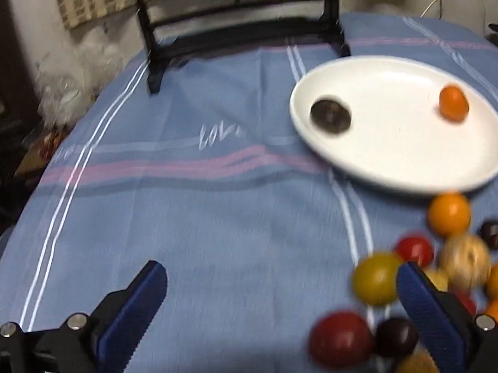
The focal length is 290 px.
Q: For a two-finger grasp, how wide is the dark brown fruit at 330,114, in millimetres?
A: 46 millimetres
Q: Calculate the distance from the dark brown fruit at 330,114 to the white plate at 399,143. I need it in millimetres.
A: 82 millimetres
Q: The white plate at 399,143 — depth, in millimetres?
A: 286 millimetres
